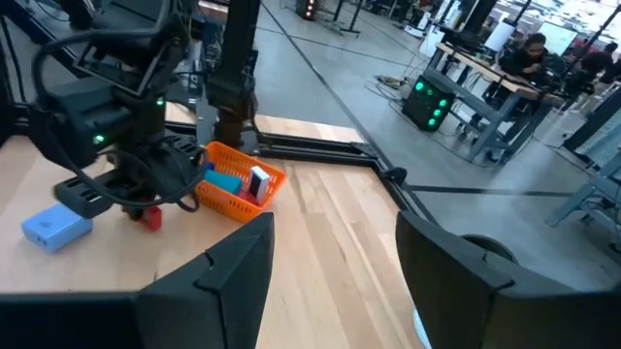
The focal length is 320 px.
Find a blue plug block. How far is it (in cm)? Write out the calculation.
Position in the image: (56, 226)
Opposite edges: (48, 209), (67, 244)
Apparent size = sqrt((67 - 48)**2 + (244 - 209)**2) = 40 px
Actual size ~ 5.0 cm
Depth = focal length * actual size / apparent size = 320 * 5.0 / 40 = 40.0 cm
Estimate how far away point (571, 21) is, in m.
3.332
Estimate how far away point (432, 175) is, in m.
2.760
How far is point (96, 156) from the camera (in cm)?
28.7
